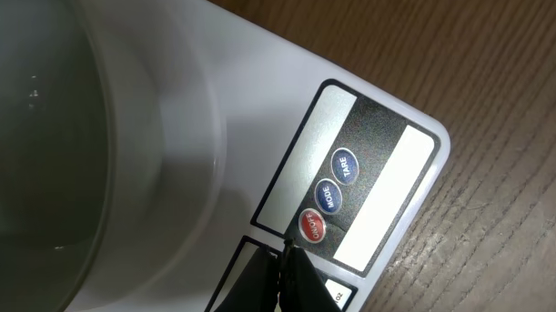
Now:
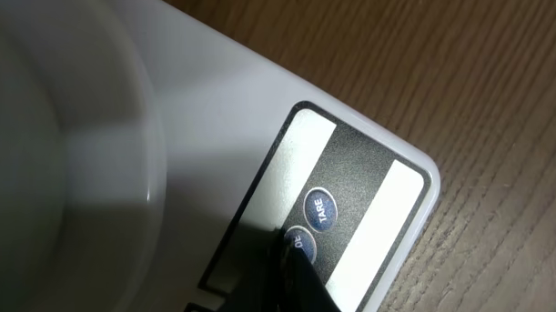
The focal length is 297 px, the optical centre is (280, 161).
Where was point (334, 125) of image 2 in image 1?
[355, 98]
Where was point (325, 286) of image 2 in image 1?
[349, 228]
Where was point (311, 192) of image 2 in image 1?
[337, 151]
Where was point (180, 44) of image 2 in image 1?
[234, 39]
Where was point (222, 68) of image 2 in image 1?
[266, 56]
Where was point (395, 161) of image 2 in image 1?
[408, 126]
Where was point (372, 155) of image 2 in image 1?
[388, 121]
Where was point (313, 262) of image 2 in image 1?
[339, 208]
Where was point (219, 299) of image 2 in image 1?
[265, 233]
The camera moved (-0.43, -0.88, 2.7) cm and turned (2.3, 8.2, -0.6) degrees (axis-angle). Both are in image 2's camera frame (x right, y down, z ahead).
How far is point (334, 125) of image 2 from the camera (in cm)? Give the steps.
In image 1: (355, 98)
Lens distortion: small
Corrected for the turn = (355, 98) rotated by (-2.3, -8.2, 0.6) degrees = (311, 112)
Parallax in x = 311 − 334 = -23 px
Pixels from centre = 311 − 280 = 31 px
Depth = (focal length × move right − pixels from centre × move ahead) / parallax = (297 × (-0.43) − 31 × 2.7) / (-23) = (-127.71 − 83.7) / (-23) = -211.41 / (-23) = 9.2 cm
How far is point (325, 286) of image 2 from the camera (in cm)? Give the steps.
In image 1: (349, 228)
Lens distortion: small
Corrected for the turn = (349, 228) rotated by (-2.3, -8.2, 0.6) degrees = (305, 240)
Parallax in y = 240 − 286 = -46 px
Pixels from centre = 240 − 161 = 79 px
Depth = (focal length × move down − pixels from centre × move ahead) / parallax = (297 × (-0.88) − 79 × 2.7) / (-46) = (-261.36 − 213.3) / (-46) = -474.66 / (-46) = 10.3 cm
